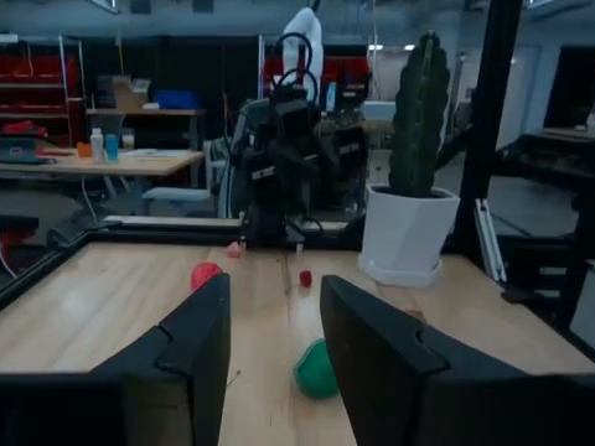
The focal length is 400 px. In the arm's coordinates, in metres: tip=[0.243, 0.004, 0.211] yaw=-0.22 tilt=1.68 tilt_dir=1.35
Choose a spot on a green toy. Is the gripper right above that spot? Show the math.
Green toy: at (315, 377)
Where the gripper would land: below the picture
Error right in the picture ≈ 0.068 m
Error up in the picture ≈ 0.236 m
Picture right, in the arm's axes = (cos(yaw), sin(yaw)) = (cos(-0.22), sin(-0.22)) = (0.976, -0.218)
Picture up, in the arm's axes = (-sin(yaw), cos(yaw)) = (0.218, 0.976)
Move = error right × picture right + error up × picture up = 0.068 × (0.976, -0.218) + 0.236 × (0.218, 0.976) = (0.118, 0.216) m
Target = tip + move = (0.243, 0.004) + (0.118, 0.216) = (0.361, 0.220) m
Distance to move = √(0.118² + 0.216²) = 0.246 m
Lined up (within 0.02 m)? 0.246 ≥ 0.02, so no
